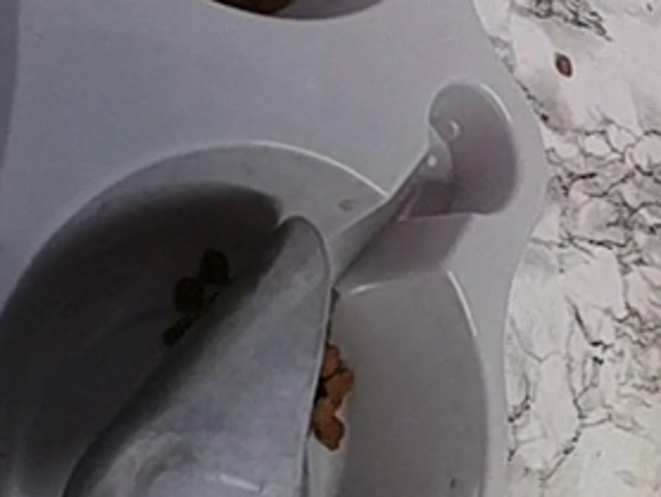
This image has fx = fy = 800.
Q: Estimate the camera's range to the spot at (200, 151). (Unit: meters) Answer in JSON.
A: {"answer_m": 0.149}
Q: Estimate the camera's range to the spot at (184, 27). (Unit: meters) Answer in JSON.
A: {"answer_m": 0.151}
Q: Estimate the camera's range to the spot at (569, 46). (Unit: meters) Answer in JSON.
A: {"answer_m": 0.326}
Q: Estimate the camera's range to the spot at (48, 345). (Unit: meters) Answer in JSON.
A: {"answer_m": 0.161}
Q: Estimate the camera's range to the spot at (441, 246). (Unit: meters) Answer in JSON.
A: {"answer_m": 0.191}
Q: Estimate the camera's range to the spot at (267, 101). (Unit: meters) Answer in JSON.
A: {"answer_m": 0.160}
